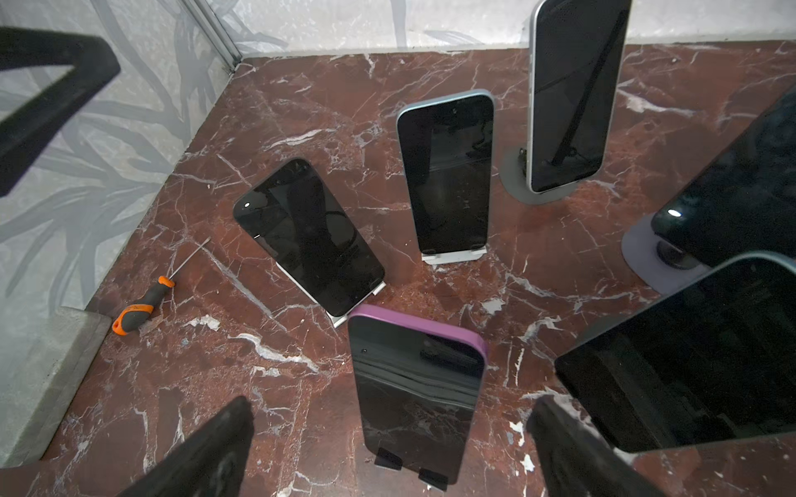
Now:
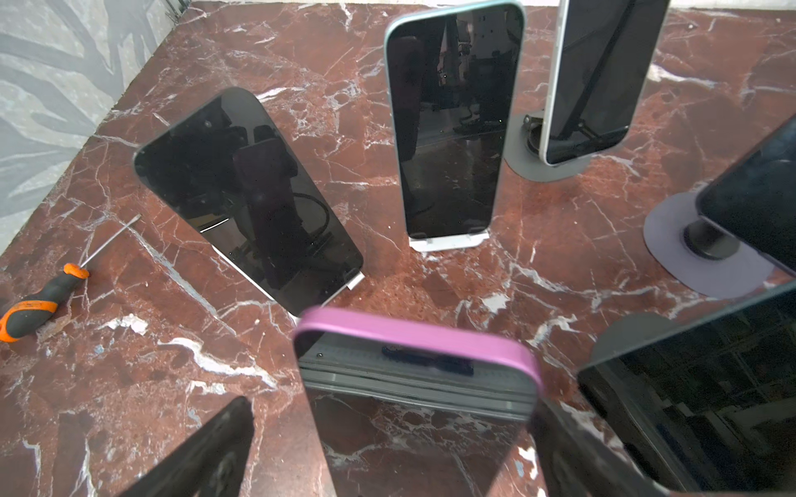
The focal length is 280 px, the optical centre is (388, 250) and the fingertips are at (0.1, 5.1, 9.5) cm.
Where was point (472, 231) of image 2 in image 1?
[474, 247]
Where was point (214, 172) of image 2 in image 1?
[272, 207]
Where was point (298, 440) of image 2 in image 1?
[336, 412]
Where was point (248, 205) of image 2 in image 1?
[297, 231]
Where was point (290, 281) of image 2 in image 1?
[326, 288]
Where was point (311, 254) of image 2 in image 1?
[341, 265]
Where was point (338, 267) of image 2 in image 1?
[365, 277]
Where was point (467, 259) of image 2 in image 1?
[469, 270]
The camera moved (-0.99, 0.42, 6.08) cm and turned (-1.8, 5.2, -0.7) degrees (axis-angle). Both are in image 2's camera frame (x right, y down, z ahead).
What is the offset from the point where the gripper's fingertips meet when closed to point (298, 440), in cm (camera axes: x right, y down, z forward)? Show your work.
Same point in image 1: (336, 412)
Lens distortion: small
With the camera's turn undone = (336, 412) rotated by (1.8, -5.2, 0.7) degrees = (308, 403)
Parallax in y = 403 - 440 = -37 px
Pixels from centre = 403 - 250 = 153 px
Depth = (focal length * move down - pixels from centre * move ahead) / parallax = (280 * 0.42 - 153 * 6.08) / (-37) = (117.6 - 930.24) / (-37) = -812.64 / (-37) = 22.0 cm
Right of the camera ~ -7.1 cm
Down from the camera ~ 14.0 cm
Offset = (right, down, depth) - fingertips = (-7.1, 14.0, 22.0) - (0.1, 5.1, 9.5) = (-7.2, 8.9, 12.5) cm
Between the fingers? no
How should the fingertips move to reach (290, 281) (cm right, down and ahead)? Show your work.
Same point in image 1: (326, 288)
Lens distortion: small
With the camera's turn undone = (326, 288) rotated by (1.8, -5.2, 0.7) degrees = (299, 279)
Parallax in x = 299 - 290 = 9 px, too small to triangulate
Depth by eye ~ 20.9 cm
Right of the camera = (x - centre x) * depth / focal length = (290 - 388) * 20.9 / 280 = -7.3 cm
Down from the camera = (y - centre y) * depth / focal length = (281 - 250) * 20.9 / 280 = 2.3 cm
Offset = (right, down, depth) - fingertips = (-7.3, 2.3, 20.9) - (0.1, 5.1, 9.5) = (-7.4, -2.8, 11.4) cm
Between the fingers? no
